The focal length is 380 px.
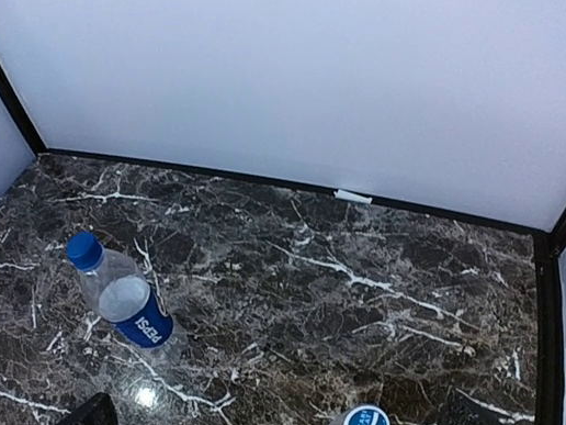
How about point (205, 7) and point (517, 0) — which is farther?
point (205, 7)

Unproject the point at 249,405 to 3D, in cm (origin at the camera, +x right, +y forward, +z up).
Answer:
(-4.0, 41.0, -23.1)

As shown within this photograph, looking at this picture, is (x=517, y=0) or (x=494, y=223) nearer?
(x=517, y=0)

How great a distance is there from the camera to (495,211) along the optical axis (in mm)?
567

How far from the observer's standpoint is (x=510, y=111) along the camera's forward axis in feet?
1.43

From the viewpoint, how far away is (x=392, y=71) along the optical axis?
46.3 cm

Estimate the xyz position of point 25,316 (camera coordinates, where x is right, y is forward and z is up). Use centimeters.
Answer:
(-43.2, 51.2, -17.1)

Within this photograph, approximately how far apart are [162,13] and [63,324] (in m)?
0.50

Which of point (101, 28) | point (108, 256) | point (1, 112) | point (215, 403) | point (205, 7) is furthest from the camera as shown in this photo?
point (1, 112)

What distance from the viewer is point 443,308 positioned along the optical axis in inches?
18.48

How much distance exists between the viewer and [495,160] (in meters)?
0.50

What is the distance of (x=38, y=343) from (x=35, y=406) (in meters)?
0.11

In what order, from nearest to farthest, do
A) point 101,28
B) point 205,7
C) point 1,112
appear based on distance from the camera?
point 205,7 → point 101,28 → point 1,112

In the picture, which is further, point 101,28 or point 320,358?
point 101,28

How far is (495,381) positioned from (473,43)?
42.0cm

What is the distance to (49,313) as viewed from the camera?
1.689ft

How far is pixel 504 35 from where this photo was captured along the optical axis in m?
0.37

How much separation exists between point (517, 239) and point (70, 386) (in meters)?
0.71

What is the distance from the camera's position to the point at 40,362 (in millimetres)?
457

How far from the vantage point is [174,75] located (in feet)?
1.91

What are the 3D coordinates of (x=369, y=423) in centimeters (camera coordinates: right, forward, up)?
(5.5, 20.6, -13.1)

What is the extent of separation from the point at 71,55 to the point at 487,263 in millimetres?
813

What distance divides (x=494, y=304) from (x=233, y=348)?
1.197 feet
